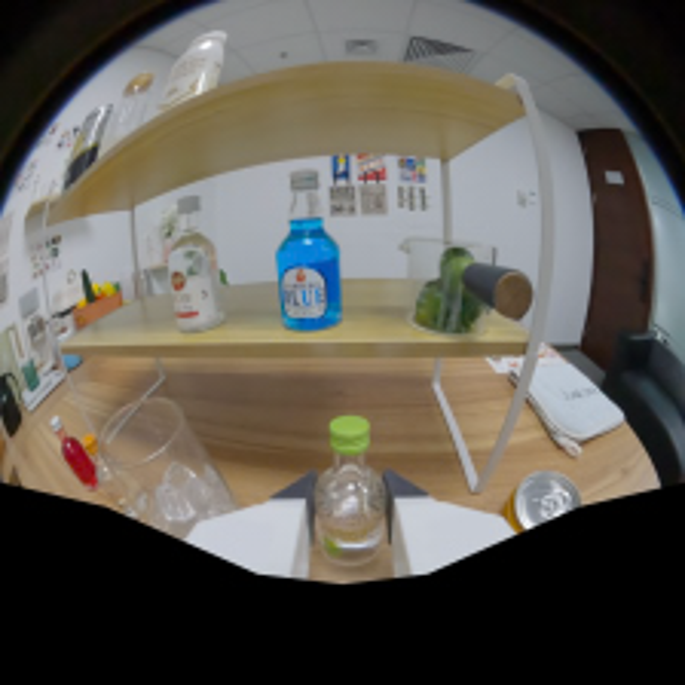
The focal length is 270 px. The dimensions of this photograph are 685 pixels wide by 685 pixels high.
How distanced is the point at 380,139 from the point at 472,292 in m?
0.202

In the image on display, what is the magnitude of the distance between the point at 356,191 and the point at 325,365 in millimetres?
1640

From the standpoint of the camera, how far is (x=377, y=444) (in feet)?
0.917

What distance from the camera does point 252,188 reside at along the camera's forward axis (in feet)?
5.442

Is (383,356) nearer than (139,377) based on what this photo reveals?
Yes

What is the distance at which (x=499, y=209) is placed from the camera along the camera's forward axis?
160.3 cm

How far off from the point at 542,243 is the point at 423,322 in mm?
90

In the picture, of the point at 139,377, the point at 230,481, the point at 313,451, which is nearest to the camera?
the point at 230,481

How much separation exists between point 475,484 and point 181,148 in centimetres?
40.7

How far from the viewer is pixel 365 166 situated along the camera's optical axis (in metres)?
1.573

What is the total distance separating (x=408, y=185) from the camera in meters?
1.609

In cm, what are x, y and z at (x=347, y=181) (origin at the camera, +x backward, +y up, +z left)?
(-162.9, 114.2, -3.1)

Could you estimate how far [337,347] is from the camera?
0.148m

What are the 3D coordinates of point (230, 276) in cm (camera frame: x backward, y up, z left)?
(-194.2, 53.6, 88.4)

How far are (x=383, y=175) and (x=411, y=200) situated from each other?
0.264m

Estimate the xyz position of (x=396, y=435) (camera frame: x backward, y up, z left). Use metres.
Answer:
(-0.292, -0.105, -0.061)

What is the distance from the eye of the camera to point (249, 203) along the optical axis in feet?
5.600

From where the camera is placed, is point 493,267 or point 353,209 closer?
point 493,267

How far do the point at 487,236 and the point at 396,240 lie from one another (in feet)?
2.416

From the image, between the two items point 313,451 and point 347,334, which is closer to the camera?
point 347,334

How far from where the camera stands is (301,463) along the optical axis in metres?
0.257

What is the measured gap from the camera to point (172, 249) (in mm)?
148

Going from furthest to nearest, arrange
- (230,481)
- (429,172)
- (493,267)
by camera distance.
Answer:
1. (429,172)
2. (230,481)
3. (493,267)
